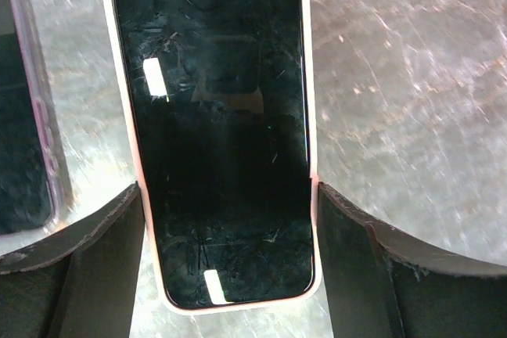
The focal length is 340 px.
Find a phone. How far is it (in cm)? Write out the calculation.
Location: (210, 20)
Endpoints: (130, 139), (314, 130)
Size in pixels = sqrt((314 - 130)^2 + (139 - 130)^2) = 184 px
True size: about 7.3 cm
Distance from the camera = focal length * true size / size in pixels = 340 * 7.3 / 184 = 13.5 cm
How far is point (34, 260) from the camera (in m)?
0.069
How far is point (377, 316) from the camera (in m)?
0.083
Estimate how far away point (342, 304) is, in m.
0.110
